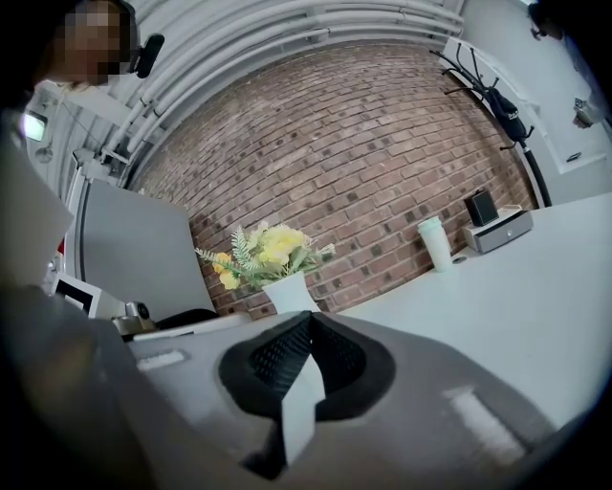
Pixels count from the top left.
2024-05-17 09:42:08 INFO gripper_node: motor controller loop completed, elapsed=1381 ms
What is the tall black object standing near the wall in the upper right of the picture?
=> A coat rack
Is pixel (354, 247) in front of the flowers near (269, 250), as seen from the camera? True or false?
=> False
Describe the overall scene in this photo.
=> A wide-angle view from a gripper shows a room with a patterned wall, white pipes overhead and a pale tabletop. On or near the table are a floral arrangement, a pale green tumbler and a small grey box with a black item on top. A person with a blurred face is partly visible at the upper left.
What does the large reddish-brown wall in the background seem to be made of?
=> Brick
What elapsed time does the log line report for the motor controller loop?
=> The log line reports an elapsed time of 1381 ms.
